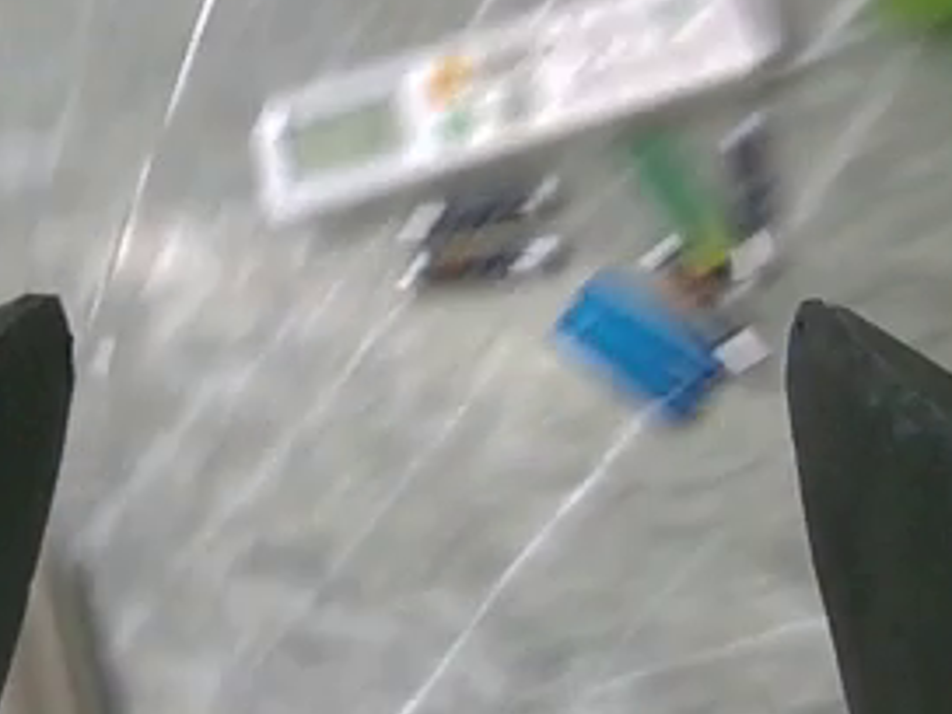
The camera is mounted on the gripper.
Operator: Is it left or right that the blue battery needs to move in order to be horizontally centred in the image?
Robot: left
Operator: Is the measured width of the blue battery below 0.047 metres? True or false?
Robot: true
